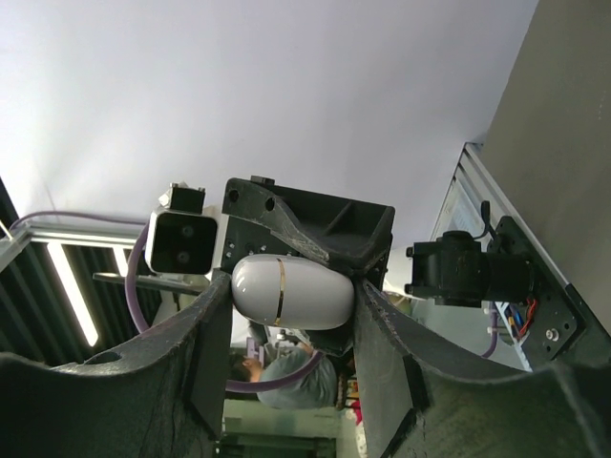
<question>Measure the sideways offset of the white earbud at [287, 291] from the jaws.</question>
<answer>0.002 m left.</answer>
